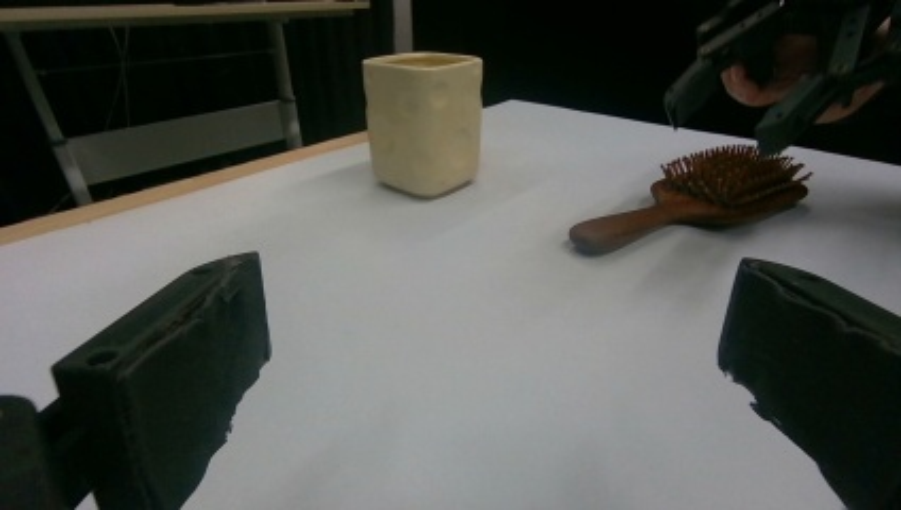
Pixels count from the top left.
- If we keep only the pixel columns to the left of the cup at (423, 122)'s center, is the brown wooden hairbrush at (691, 202)'s center kept?
A) yes B) no
- B)
- If the robot visits the brown wooden hairbrush at (691, 202) first and then the cup at (423, 122), which way does it travel between them, right or left?
A) left B) right
- A)
- Starting a slow upward pan at the bottom of the picture, which would a viewer see before the other: the brown wooden hairbrush at (691, 202) or the cup at (423, 122)?
A) the cup B) the brown wooden hairbrush
- B)
